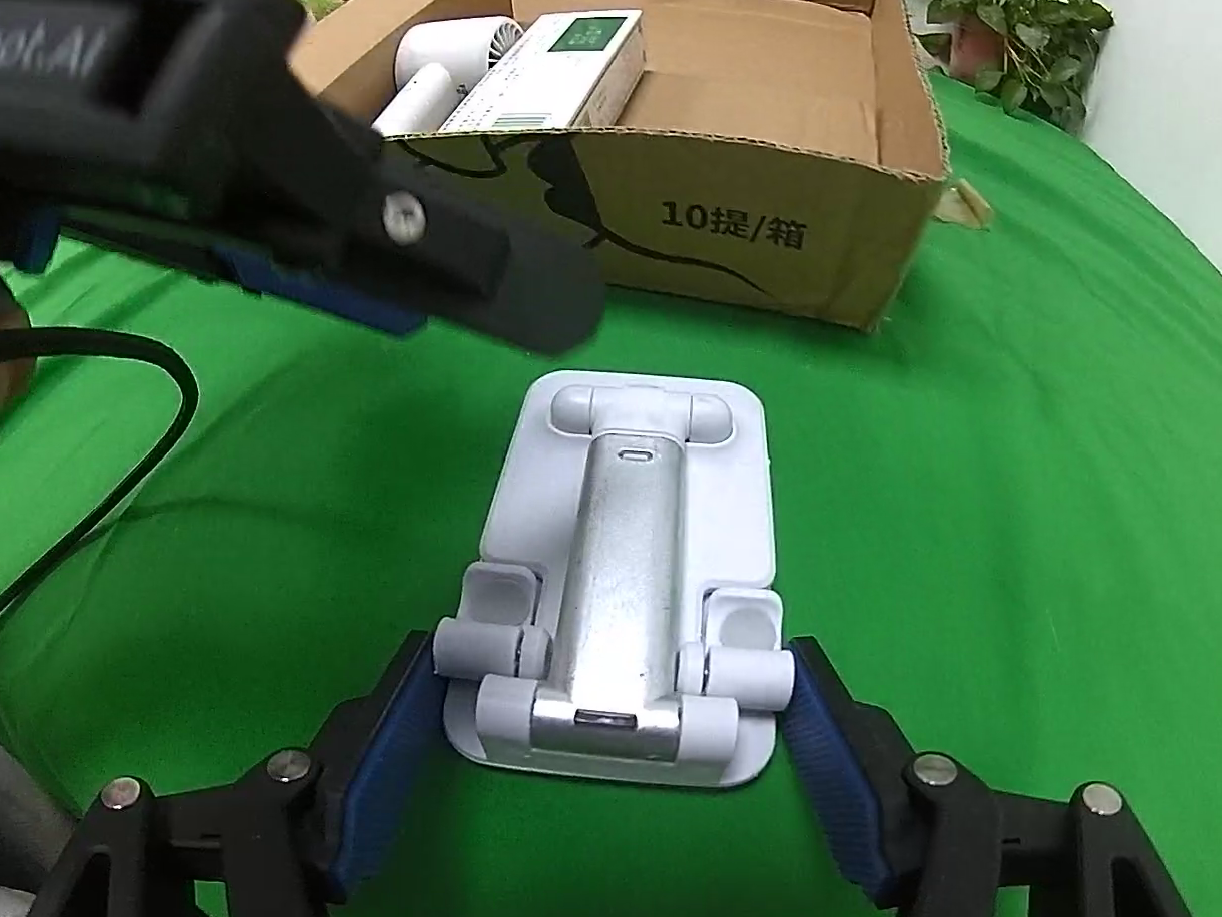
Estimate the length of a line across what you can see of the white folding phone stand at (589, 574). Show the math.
Physical size ≈ 5.8 cm
Edge pixels: (470, 565), (768, 588)
Size in the image = sqrt((768 - 470)^2 + (588 - 565)^2) = 299 px
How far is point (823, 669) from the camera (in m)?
0.100
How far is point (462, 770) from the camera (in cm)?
10.9
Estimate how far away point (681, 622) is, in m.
0.110
